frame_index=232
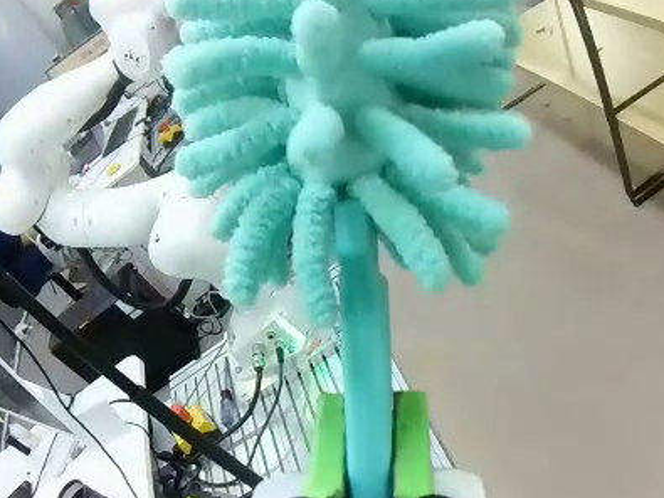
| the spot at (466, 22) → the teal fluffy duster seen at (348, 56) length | 0.9in. |
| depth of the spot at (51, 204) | 41.7in. |
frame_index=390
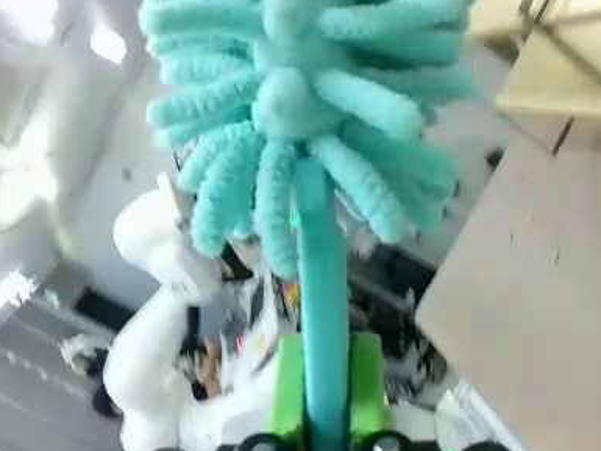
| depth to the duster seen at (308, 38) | 3.8in. |
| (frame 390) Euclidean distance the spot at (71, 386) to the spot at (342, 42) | 193.0in. |
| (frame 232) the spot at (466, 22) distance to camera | 3.9in. |
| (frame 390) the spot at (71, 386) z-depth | 172.3in. |
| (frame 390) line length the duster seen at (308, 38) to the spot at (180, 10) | 1.1in. |
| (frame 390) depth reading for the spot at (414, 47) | 3.9in. |
